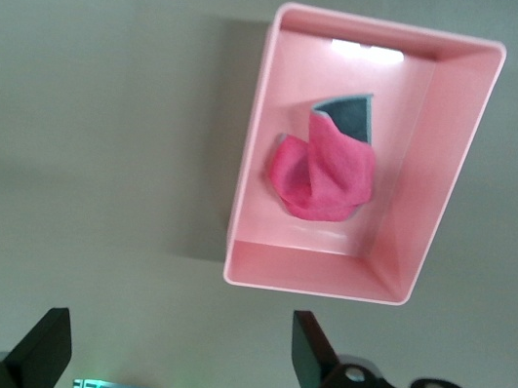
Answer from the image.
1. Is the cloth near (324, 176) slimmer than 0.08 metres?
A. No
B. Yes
A. No
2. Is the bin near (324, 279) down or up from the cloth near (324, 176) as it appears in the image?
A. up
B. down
B. down
